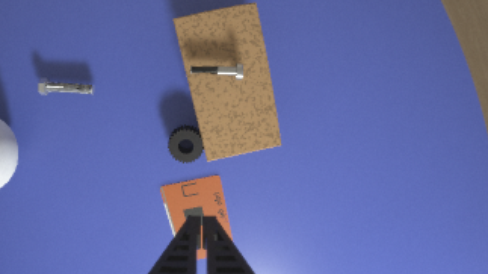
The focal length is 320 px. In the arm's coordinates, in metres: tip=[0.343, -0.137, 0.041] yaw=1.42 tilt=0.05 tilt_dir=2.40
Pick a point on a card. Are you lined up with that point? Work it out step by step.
Card: at (195, 202)
Spot straight below the gripper: (198, 150)
Offset right in the image ≈ -0.002 m
Offset up in the image ≈ -0.048 m
Image right, in the arm's axes = (cos(yaw), sin(yaw)) = (cos(1.42), sin(1.42)) = (0.150, 0.989)
Image up, in the arm's axes = (-sin(yaw), cos(yaw)) = (-0.989, 0.150)
Move = offset right * image right + offset up * image up = -0.002 * (0.150, 0.989) + (-0.048) * (-0.989, 0.150) = (0.047, -0.009) m
New position = tip + move = (0.343, -0.137) + (0.047, -0.009) = (0.390, -0.146) m
Distance to move = sqrt(0.047^2 + (-0.009)^2) = 0.048 m
Lined up (within 0.02 m)? 0.048 >= 0.02, so no
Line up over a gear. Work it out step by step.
Gear: at (185, 152)
Spot straight below the gripper: (198, 150)
Offset right in the image ≈ -0.010 m
Offset up in the image ≈ 0.002 m
Image right, in the arm's axes = (cos(yaw), sin(yaw)) = (cos(1.42), sin(1.42)) = (0.150, 0.989)
Image up, in the arm's axes = (-sin(yaw), cos(yaw)) = (-0.989, 0.150)
Move = offset right * image right + offset up * image up = -0.010 * (0.150, 0.989) + 0.002 * (-0.989, 0.150) = (-0.003, -0.010) m
New position = tip + move = (0.343, -0.137) + (-0.003, -0.010) = (0.340, -0.147) m
Distance to move = sqrt((-0.003)^2 + (-0.010)^2) = 0.010 m
Already lined up (within 0.02 m)? 0.010 < 0.02, so yes
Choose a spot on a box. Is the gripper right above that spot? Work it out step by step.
Box: at (225, 97)
Spot straight below the gripper: (198, 150)
Offset right in the image ≈ 0.018 m
Offset up in the image ≈ 0.051 m
Image right, in the arm's axes = (cos(yaw), sin(yaw)) = (cos(1.42), sin(1.42)) = (0.150, 0.989)
Image up, in the arm's axes = (-sin(yaw), cos(yaw)) = (-0.989, 0.150)
Move = offset right * image right + offset up * image up = 0.018 * (0.150, 0.989) + 0.051 * (-0.989, 0.150) = (-0.048, 0.025) m
New position = tip + move = (0.343, -0.137) + (-0.048, 0.025) = (0.295, -0.112) m
Distance to move = sqrt((-0.048)^2 + 0.025^2) = 0.054 m
Lined up (within 0.02 m)? 0.054 >= 0.02, so no
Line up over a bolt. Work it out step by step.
Bolt: at (221, 70)
Spot straight below the gripper: (198, 150)
Offset right in the image ≈ 0.014 m
Offset up in the image ≈ 0.071 m
Image right, in the arm's axes = (cos(yaw), sin(yaw)) = (cos(1.42), sin(1.42)) = (0.150, 0.989)
Image up, in the arm's axes = (-sin(yaw), cos(yaw)) = (-0.989, 0.150)
Move = offset right * image right + offset up * image up = 0.014 * (0.150, 0.989) + 0.071 * (-0.989, 0.150) = (-0.068, 0.024) m
New position = tip + move = (0.343, -0.137) + (-0.068, 0.024) = (0.275, -0.113) m
Distance to move = sqrt((-0.068)^2 + 0.024^2) = 0.072 m
Already lined up (within 0.02 m)? 0.072 >= 0.02, so no
